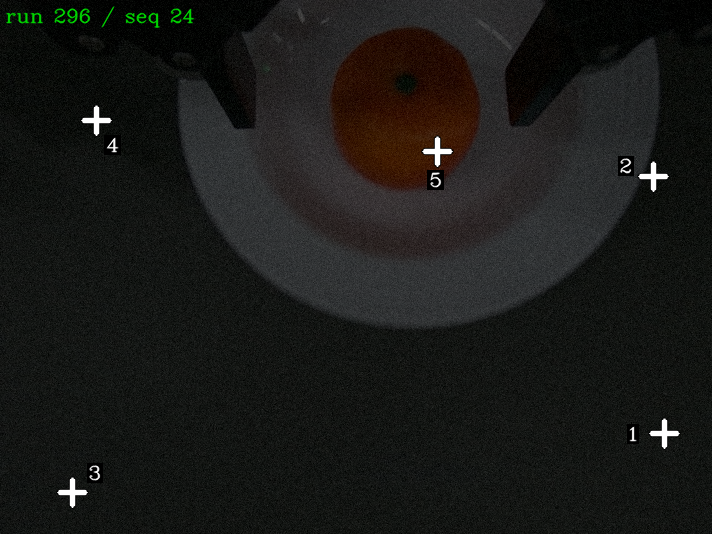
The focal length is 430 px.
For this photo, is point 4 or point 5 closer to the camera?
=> Point 5
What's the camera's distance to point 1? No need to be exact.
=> Approx. 0.21 m
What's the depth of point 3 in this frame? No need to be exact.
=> Approx. 0.23 m
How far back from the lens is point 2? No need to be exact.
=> Approx. 0.22 m
